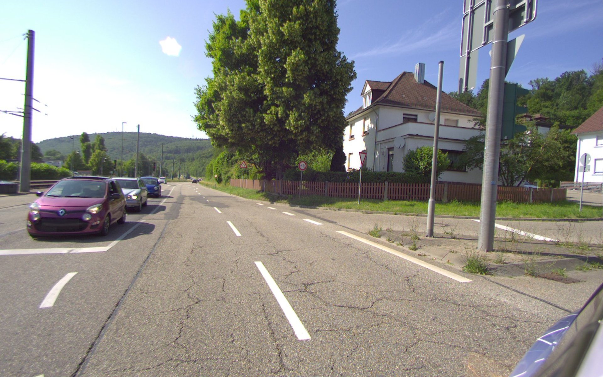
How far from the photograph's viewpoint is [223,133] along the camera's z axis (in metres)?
19.3

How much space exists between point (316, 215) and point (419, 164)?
800 cm

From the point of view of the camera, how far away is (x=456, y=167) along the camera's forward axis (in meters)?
22.8

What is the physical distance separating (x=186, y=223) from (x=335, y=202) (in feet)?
29.9

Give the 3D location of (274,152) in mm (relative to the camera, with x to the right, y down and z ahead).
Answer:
(-1532, -2060, 20871)

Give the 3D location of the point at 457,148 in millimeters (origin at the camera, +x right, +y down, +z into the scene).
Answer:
(11499, -2520, 22435)

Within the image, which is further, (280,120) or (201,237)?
(280,120)

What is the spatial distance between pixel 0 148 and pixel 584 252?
238 ft

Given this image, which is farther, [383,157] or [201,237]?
[383,157]

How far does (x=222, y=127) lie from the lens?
67.2ft

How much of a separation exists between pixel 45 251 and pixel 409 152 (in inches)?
685

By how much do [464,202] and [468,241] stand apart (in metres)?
11.4

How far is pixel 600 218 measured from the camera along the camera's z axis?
46.0 feet

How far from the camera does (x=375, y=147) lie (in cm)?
2675

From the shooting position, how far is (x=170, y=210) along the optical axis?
49.5 ft

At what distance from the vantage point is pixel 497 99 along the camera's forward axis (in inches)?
250

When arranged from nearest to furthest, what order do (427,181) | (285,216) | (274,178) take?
(285,216) → (427,181) → (274,178)

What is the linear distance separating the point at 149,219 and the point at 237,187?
950 inches

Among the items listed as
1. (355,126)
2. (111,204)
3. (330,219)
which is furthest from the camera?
(355,126)

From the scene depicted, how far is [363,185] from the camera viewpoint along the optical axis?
18.5 m

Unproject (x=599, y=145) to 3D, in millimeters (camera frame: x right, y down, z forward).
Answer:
(33486, -4161, 34593)

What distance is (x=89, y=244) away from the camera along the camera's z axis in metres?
6.96
